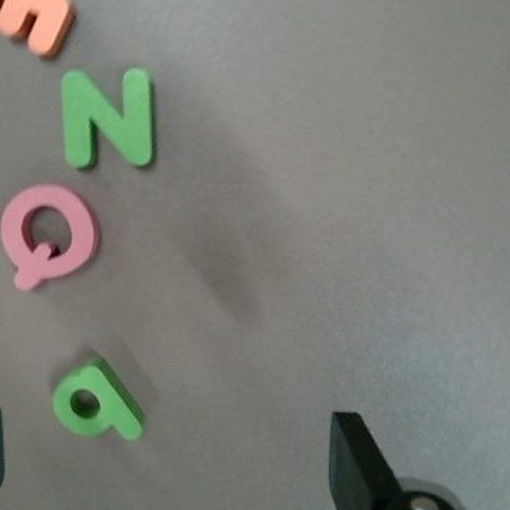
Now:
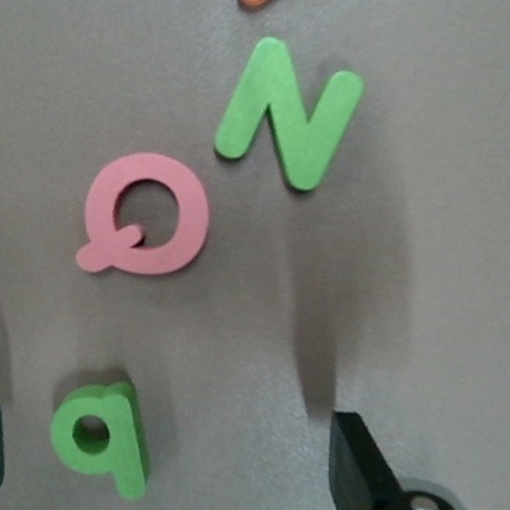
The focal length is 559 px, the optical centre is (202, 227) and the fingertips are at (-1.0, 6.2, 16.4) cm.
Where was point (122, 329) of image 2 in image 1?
[75, 320]
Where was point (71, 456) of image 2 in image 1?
[75, 424]
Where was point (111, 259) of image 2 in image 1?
[39, 274]
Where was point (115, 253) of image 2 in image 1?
[39, 268]
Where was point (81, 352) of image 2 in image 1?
[53, 346]
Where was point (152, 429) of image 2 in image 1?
[130, 383]
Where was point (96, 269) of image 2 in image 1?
[32, 285]
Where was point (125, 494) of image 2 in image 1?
[129, 437]
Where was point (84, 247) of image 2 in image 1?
[16, 274]
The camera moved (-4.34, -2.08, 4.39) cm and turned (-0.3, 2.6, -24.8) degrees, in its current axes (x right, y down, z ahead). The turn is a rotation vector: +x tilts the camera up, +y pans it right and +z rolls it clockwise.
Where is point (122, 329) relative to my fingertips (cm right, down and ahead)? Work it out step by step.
In image 1: (75, 320)
Lens distortion: small
Corrected for the turn = (75, 320) rotated by (0.3, -2.6, 24.8) degrees = (22, 250)
Parallax in x = 22 − 122 = -100 px
Pixels from centre = 22 − 202 = -180 px
Depth = (focal length × move right − pixels from centre × move ahead) / parallax = (559 × (-4.34) − (-180) × 4.39) / (-100) = (-2426.06 − (-790.2)) / (-100) = -1635.86 / (-100) = 16.4 cm
Right of the camera = (x − centre x) × depth / focal length = (122 − 202) × 16.4 / 559 = -2.3 cm
Down from the camera = (y − centre y) × depth / focal length = (329 − 227) × 16.4 / 559 = 3.0 cm
Offset = (right, down, depth) − fingertips = (-2.3, 3.0, 16.4) − (-1.0, 6.2, 16.4) = (-1.3, -3.2, 0.0) cm
Between the fingers? no
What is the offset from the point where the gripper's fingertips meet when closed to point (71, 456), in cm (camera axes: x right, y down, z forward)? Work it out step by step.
In image 1: (75, 424)
Lens distortion: small
Corrected for the turn = (75, 424) rotated by (0.3, -2.6, 24.8) degrees = (-23, 346)
Parallax in y = 346 − 456 = -110 px
Pixels from centre = 346 − 227 = 119 px
Depth = (focal length × move down − pixels from centre × move ahead) / parallax = (559 × (-2.08) − 119 × 4.39) / (-110) = (-1162.72 − 522.41) / (-110) = -1685.13 / (-110) = 15.3 cm
Right of the camera = (x − centre x) × depth / focal length = (71 − 202) × 15.3 / 559 = -3.6 cm
Down from the camera = (y − centre y) × depth / focal length = (456 − 227) × 15.3 / 559 = 6.3 cm
Offset = (right, down, depth) − fingertips = (-3.6, 6.3, 15.3) − (-1.0, 6.2, 16.4) = (-2.6, 0.1, -1.1) cm
Between the fingers? maybe
